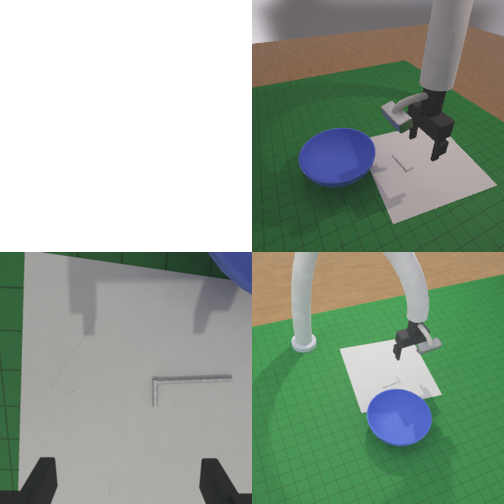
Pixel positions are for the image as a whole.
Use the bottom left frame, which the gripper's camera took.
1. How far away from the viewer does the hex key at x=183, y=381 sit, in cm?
21.5 centimetres.
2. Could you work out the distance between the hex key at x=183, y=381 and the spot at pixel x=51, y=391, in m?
0.120 metres.
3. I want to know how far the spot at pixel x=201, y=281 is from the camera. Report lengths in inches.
7.7 inches.
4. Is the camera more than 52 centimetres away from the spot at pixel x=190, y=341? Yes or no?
No.
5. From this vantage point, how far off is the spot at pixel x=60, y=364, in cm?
21.5 centimetres.
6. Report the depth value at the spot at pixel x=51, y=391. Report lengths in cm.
22.2 centimetres.
